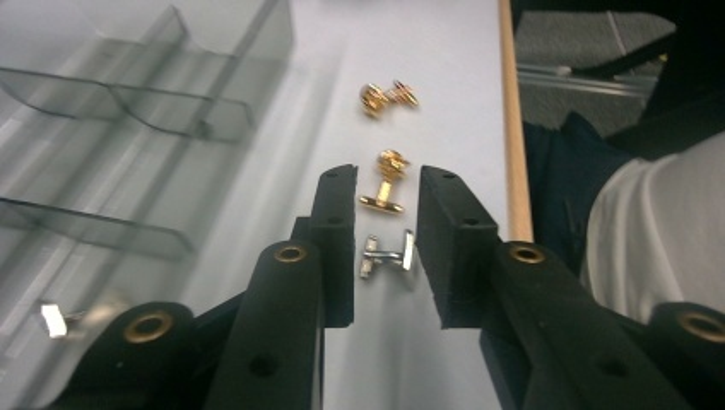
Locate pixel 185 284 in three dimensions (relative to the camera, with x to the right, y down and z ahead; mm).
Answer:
(-63, 28, 132)

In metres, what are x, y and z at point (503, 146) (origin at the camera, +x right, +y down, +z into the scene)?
(0.064, -0.027, 0.168)

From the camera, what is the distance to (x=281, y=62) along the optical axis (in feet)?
0.656

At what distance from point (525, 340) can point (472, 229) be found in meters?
0.024

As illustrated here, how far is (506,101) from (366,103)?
0.072 meters

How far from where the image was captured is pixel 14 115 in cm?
17.1

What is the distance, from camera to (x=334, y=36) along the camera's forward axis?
21.4 centimetres

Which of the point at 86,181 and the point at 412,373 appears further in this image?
the point at 86,181

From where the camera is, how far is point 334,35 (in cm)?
21.4

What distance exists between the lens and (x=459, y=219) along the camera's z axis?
0.080m

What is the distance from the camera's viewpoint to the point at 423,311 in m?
0.128

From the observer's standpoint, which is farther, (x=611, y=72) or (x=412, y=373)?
(x=611, y=72)

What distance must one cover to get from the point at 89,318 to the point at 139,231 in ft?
0.112

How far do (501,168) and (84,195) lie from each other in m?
0.175

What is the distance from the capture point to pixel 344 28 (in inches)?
8.57

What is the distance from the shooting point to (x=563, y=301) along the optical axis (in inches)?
2.42

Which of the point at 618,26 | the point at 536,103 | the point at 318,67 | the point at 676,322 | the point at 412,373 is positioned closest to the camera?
the point at 676,322

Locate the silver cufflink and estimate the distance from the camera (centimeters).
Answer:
(389, 257), 13.6 centimeters
